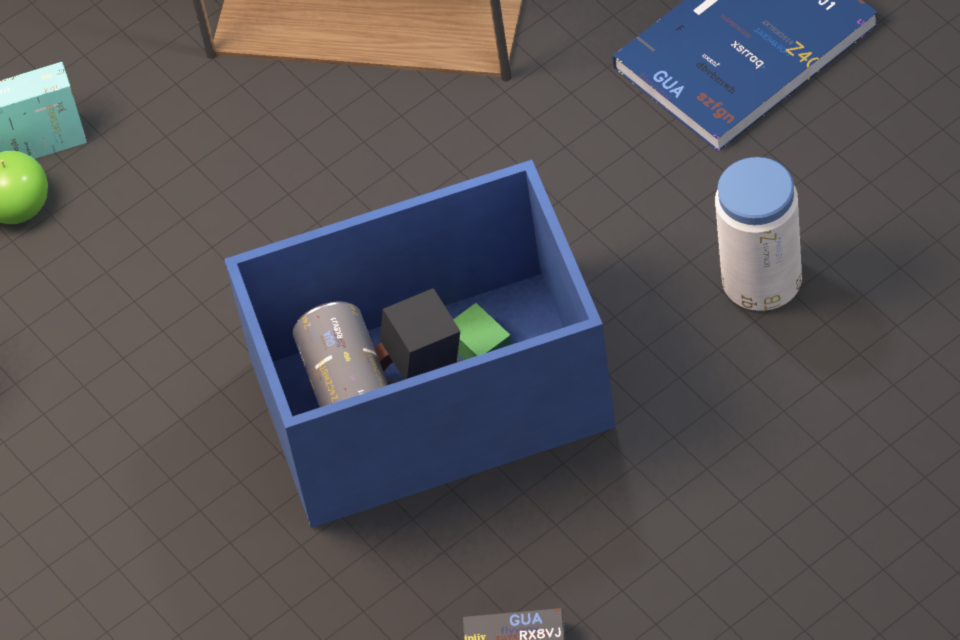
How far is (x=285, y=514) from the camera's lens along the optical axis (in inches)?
141.09

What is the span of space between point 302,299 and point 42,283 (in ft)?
0.983

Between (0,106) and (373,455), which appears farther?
(0,106)

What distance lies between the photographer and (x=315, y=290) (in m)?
3.613

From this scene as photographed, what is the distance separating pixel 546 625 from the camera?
3456 millimetres

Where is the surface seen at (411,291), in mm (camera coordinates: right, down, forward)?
(-65, -27, 3663)

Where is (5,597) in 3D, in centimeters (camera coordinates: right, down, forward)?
(-43.9, 25.7, 356.2)

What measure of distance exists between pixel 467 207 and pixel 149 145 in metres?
0.418

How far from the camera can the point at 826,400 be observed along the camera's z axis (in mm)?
3596

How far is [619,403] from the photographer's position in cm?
361.7

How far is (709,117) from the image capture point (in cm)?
377.3

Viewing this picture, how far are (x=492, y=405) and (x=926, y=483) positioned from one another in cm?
40.5

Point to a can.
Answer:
(337, 352)

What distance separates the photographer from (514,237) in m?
3.648

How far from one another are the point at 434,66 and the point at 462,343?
1.179 ft

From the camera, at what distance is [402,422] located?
11.434 feet

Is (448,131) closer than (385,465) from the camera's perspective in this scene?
No
